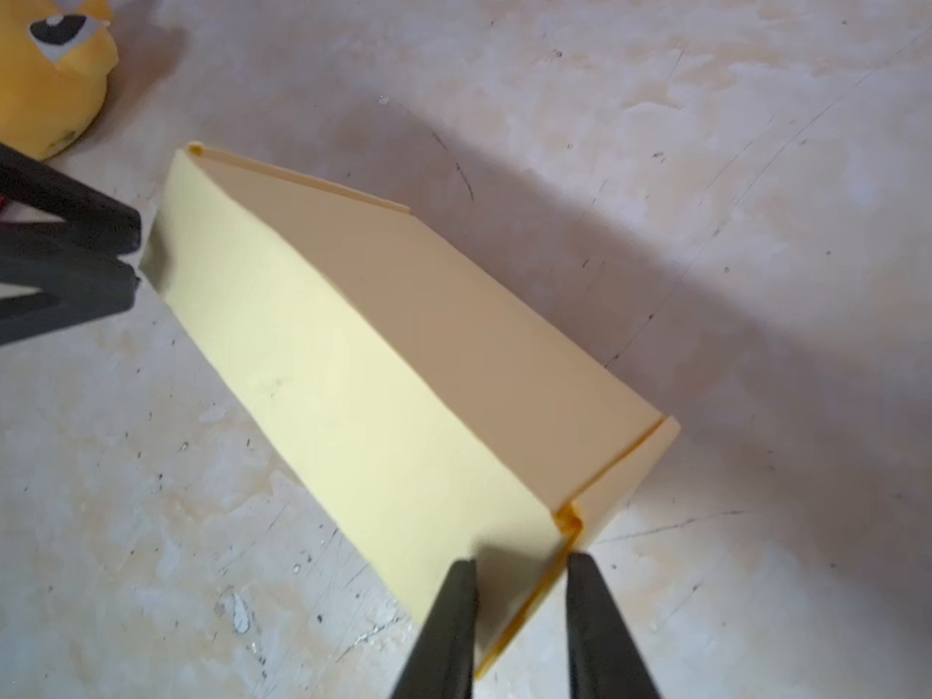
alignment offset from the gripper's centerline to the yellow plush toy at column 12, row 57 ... left 28.9 centimeters; up 8.4 centimeters
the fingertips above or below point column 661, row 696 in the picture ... above
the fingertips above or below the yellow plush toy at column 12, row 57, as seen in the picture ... below
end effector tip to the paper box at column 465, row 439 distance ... 2.9 centimeters
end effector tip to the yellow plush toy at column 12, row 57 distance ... 39.1 centimeters
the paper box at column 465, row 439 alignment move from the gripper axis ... left 1.0 centimeters; up 2.0 centimeters
